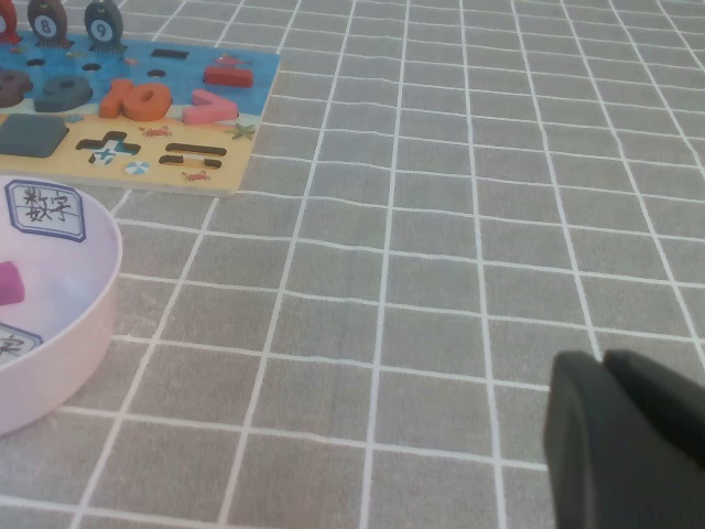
Q1. Is the surface at x=41, y=247 further away from the camera than the surface at x=572, y=150?
A1. No.

Q2. Camera distance of the surface at x=264, y=105 (millimeters)? Roughly is fine.
A2. 458

Q3. In the actual world, the surface at x=455, y=503 is how far from the surface at x=577, y=179 (millimeters)? Roughly is fine.
A3. 244

Q4. Estimate the distance from the camera to the surface at x=455, y=503. I need it in millimeters. Roughly is fine.
A4. 241

Q5. distance camera the surface at x=577, y=179
I need it in millimeters. Roughly is fine.
A5. 411

Q6. Say the depth of the surface at x=63, y=268. I need it in millimeters. Roughly is fine.
A6. 312

